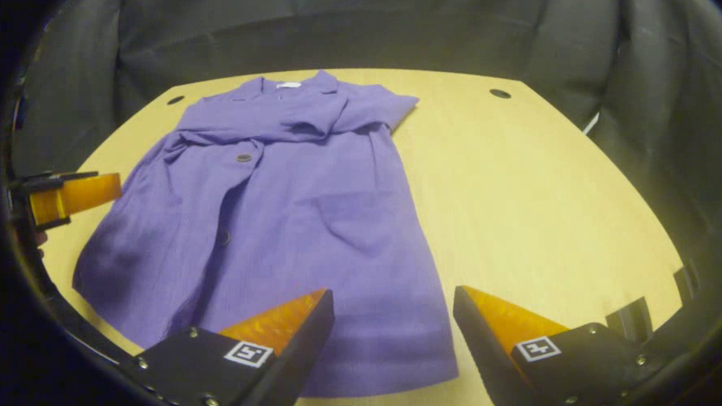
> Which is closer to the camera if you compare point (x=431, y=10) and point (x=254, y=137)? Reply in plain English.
Measured from the camera, the closer of point (x=431, y=10) and point (x=254, y=137) is point (x=254, y=137).
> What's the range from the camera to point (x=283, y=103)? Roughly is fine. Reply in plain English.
The range from the camera to point (x=283, y=103) is 43 cm.
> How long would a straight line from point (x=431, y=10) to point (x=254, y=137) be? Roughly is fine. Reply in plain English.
Taking depth into account, point (x=431, y=10) and point (x=254, y=137) are 53 cm apart.
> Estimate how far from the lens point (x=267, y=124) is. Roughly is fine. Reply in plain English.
From the viewpoint of this photo, point (x=267, y=124) is 36 cm away.
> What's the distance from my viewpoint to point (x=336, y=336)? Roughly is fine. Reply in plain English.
The camera's distance to point (x=336, y=336) comes out to 18 cm.
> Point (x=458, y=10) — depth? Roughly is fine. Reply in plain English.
Relative to the camera, point (x=458, y=10) sits at a depth of 43 cm.
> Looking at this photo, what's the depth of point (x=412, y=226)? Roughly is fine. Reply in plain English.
The camera's distance to point (x=412, y=226) comes out to 24 cm.
